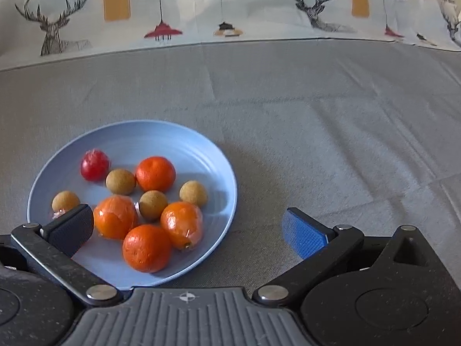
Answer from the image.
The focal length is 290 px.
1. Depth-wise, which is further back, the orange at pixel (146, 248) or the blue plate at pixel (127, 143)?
The blue plate
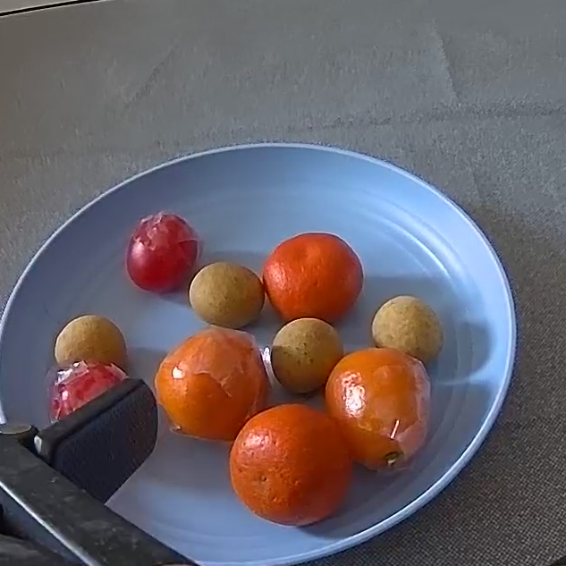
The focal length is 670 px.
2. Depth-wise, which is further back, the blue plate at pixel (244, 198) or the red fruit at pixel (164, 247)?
The blue plate
